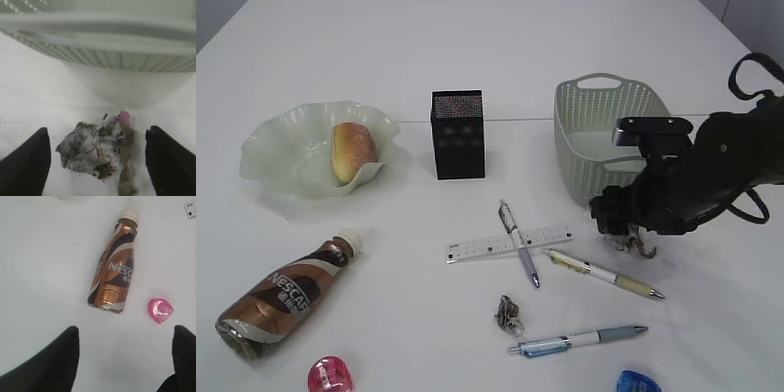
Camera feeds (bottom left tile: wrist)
Input: What is the maximum extent of the brown coffee bottle near (x=113, y=274)? No need to be exact.
Output: Roughly 163 mm.
Input: will need to grip the brown coffee bottle near (x=113, y=274), how wide is it
No need to be exact.
Output: Roughly 50 mm.
Input: What distance separates the brown coffee bottle near (x=113, y=274) from the camera? No need to be exact.
Output: Roughly 288 mm.
